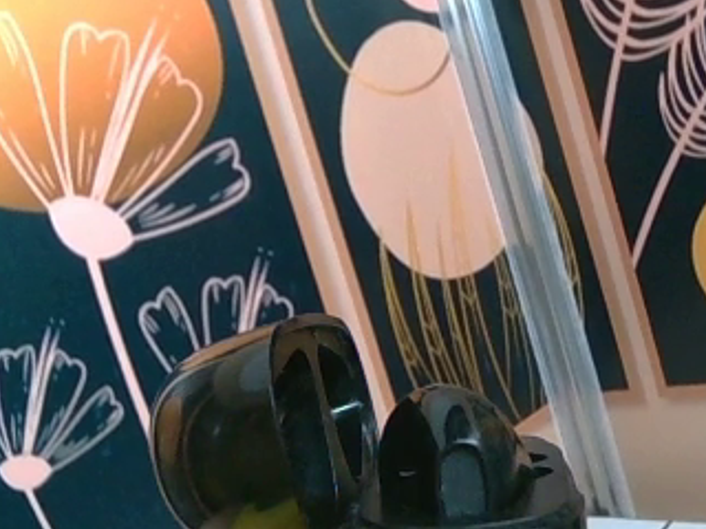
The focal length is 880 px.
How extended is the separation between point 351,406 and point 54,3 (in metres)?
0.590

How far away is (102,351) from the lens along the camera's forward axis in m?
0.597

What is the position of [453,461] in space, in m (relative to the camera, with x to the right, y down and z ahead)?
(0.008, 0.016, 0.070)

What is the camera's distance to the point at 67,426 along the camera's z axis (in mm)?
574

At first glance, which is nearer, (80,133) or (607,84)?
(80,133)

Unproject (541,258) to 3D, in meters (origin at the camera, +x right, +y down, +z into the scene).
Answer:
(0.196, -0.006, 0.890)

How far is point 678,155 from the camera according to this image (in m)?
0.777

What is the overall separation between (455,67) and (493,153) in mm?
95

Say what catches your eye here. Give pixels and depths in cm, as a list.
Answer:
- black charging case (464,516): 6.7 cm

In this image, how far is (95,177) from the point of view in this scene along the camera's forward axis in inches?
24.16

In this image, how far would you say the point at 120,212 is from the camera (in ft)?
2.035

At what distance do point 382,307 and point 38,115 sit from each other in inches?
12.53

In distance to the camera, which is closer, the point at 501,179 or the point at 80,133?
the point at 80,133

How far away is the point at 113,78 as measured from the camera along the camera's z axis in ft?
2.078

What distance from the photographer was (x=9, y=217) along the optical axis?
57.2 centimetres

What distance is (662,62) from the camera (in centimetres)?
76.4

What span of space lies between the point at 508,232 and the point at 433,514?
2.778ft

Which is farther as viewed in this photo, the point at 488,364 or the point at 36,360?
the point at 488,364
